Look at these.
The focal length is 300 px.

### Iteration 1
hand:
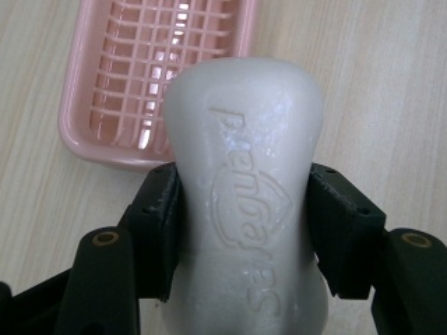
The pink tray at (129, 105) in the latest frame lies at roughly 16 cm from the camera.

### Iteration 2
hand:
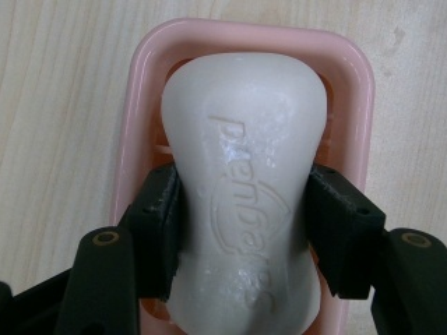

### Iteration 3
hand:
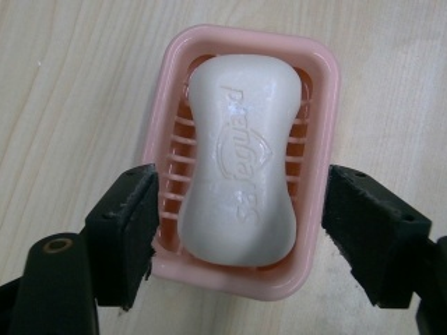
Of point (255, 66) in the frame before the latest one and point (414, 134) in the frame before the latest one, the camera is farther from point (414, 134) in the frame before the latest one.
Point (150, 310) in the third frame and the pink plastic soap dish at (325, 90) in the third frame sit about 15 cm from each other.
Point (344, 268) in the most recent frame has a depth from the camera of 16 cm.
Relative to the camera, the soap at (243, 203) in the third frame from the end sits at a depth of 7 cm.
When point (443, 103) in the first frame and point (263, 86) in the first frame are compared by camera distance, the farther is point (443, 103) in the first frame.
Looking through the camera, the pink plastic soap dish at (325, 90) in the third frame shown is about 14 cm away.
